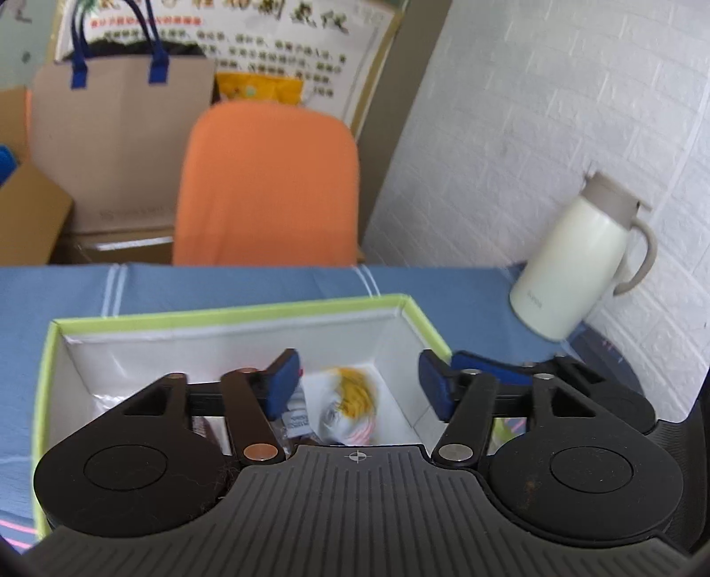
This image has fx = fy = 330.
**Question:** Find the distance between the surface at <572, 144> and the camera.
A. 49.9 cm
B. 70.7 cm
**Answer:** A.

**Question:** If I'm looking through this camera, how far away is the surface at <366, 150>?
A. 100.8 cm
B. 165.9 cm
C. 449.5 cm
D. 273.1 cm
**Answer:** A.

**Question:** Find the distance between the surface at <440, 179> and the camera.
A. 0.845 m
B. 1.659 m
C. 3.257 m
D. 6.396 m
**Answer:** A.

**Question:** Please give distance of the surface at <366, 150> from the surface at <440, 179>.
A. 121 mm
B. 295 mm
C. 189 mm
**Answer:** B.

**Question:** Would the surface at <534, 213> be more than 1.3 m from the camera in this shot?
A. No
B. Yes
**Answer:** A.

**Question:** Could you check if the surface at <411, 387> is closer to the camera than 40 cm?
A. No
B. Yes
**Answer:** B.

